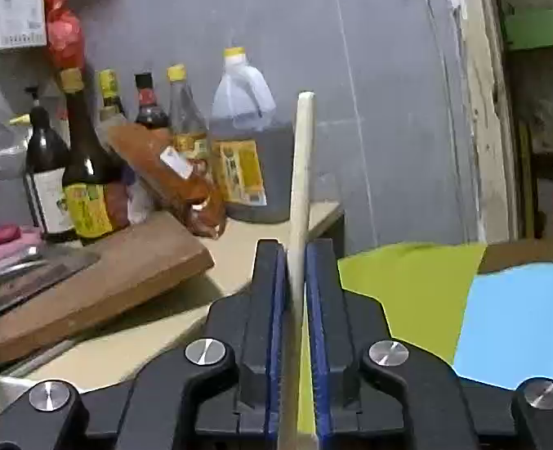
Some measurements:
Distance of the point at (x=548, y=54) from the lens in cm? Leave out the unit.

155.6

Distance of the point at (x=100, y=285) from the lens in cm? Leave out the unit.

47.7

Distance of the point at (x=452, y=258) from the lens in cm? Leave out the unit.

45.1

Distance of the point at (x=270, y=86) from the lens in cm? Leave out the unit.

74.9

Distance of the point at (x=319, y=352) from the lens in cm? Leave out the unit.

8.6

Distance of the point at (x=251, y=353) from the lens in cm? Leave out the unit.

8.5

Camera distance of the point at (x=532, y=300) in cm? Leave out the unit.

33.4

